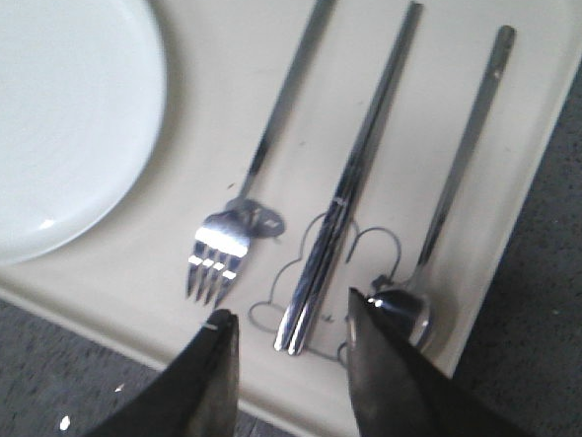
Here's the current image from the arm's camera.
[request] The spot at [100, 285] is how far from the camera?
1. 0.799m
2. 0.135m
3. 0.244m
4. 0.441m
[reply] 3. 0.244m
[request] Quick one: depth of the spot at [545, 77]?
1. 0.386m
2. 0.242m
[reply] 2. 0.242m
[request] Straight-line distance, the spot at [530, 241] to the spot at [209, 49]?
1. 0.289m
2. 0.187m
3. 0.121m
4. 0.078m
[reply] 2. 0.187m
